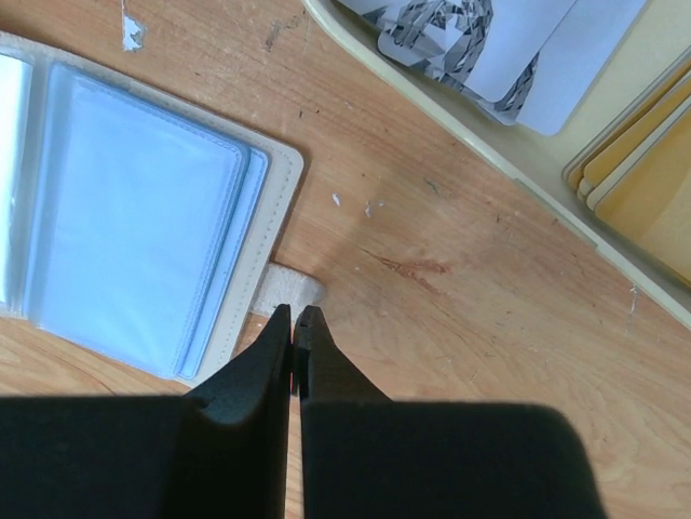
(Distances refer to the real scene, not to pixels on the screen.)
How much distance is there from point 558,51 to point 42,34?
147 mm

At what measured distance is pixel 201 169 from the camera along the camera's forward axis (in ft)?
0.48

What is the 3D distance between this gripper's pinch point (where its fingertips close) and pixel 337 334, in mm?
27

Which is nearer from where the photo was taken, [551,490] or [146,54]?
[551,490]

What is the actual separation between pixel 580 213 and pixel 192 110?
0.404ft

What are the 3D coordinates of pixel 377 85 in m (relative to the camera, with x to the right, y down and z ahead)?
(0.009, -0.051, 0.136)

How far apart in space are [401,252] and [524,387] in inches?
2.83

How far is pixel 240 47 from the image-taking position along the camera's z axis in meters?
0.13

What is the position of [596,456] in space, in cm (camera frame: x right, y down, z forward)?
(9.9, 7.8, 18.8)

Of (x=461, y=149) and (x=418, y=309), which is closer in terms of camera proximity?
(x=461, y=149)

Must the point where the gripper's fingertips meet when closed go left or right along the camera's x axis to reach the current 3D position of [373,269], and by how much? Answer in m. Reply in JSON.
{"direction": "right", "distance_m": 0.024}

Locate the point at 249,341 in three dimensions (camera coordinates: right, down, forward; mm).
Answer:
(-37, 31, 176)

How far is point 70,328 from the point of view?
0.17 m

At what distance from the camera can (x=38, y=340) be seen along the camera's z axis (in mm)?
183

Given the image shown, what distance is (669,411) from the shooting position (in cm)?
17.7

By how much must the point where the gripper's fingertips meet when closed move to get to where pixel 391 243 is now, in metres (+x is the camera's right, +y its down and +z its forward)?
(0.029, -0.024, 0.008)

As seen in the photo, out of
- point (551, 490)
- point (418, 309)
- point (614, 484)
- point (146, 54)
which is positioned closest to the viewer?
point (551, 490)

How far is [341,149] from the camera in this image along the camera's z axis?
0.473ft

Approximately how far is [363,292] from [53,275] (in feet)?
0.37

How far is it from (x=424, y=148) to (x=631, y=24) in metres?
0.06

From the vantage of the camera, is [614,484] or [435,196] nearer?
[435,196]

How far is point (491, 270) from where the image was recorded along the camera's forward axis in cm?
15.8

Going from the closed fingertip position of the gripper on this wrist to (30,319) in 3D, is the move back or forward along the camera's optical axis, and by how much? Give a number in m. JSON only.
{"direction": "forward", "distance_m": 0.025}

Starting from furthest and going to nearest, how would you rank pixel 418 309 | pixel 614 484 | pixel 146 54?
pixel 614 484 > pixel 418 309 > pixel 146 54

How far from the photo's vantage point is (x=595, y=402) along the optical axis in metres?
0.18

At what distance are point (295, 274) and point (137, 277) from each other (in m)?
0.06

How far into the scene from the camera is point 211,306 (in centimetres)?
16.6
